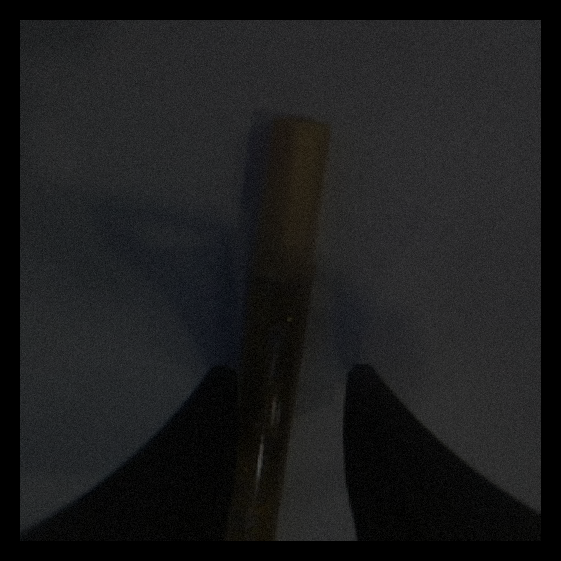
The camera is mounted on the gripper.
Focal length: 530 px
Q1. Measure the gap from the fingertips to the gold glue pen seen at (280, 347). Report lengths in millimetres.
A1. 18 mm

